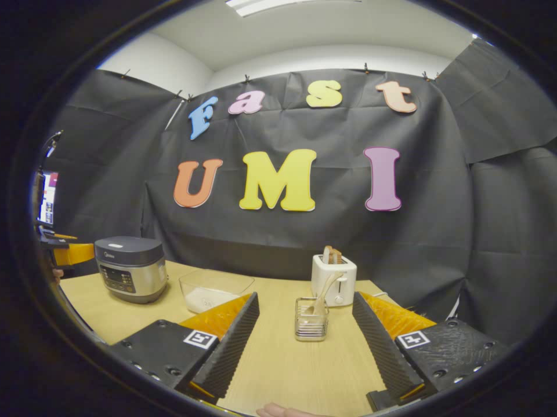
From the viewpoint of this photo, point x=351, y=167 is 75.4 centimetres away.
The estimated depth of point x=156, y=183 from the camera is 109.3 centimetres.
The distance from the camera to point x=304, y=117 is 89.5 centimetres.
Point x=371, y=153 lies at roughly 70.6 centimetres from the camera.
When point x=237, y=109 and point x=147, y=242 are compared by camera distance, the farther is point x=237, y=109.
